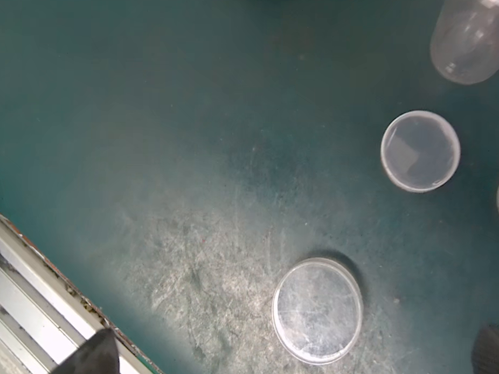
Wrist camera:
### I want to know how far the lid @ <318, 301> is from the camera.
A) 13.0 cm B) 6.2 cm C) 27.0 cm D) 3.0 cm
C

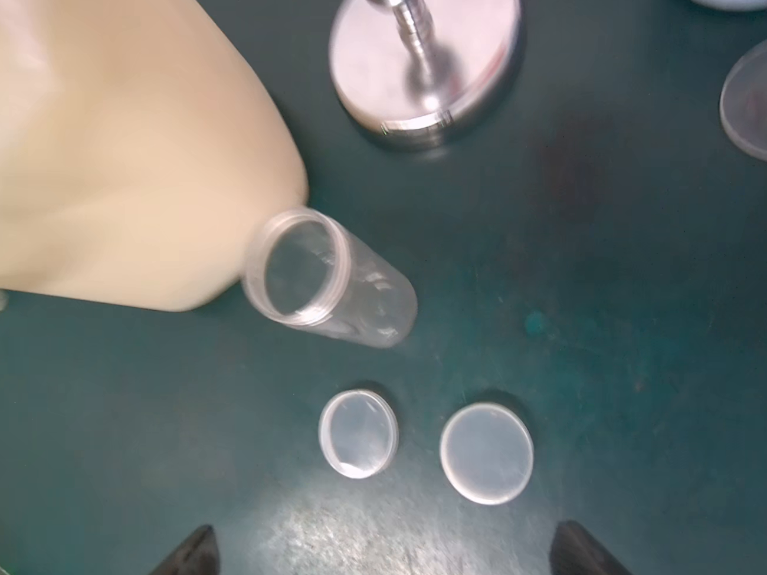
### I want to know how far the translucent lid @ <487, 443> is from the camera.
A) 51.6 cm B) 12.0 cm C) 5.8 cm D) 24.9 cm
D

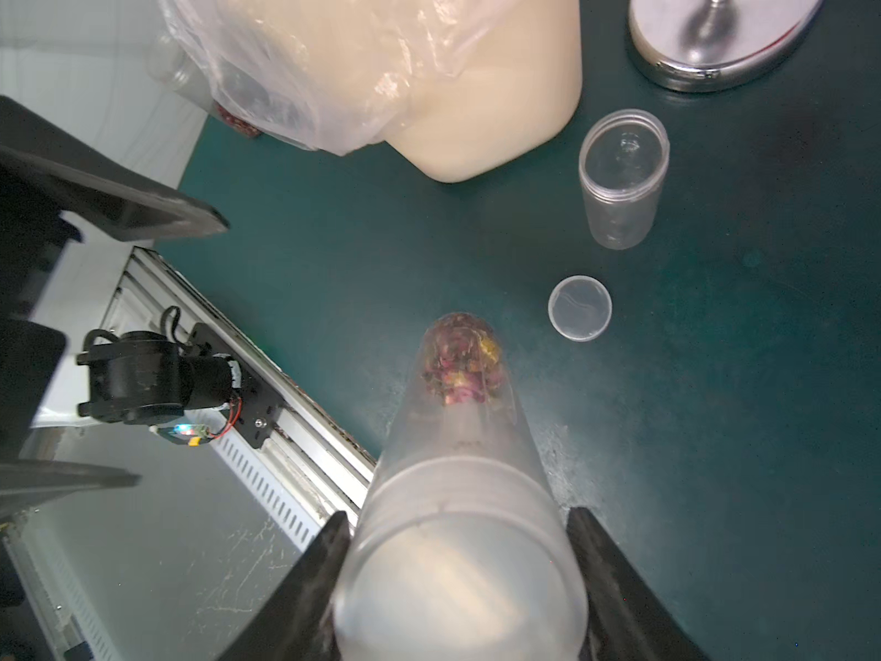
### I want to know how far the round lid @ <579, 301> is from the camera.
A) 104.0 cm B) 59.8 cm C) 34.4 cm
C

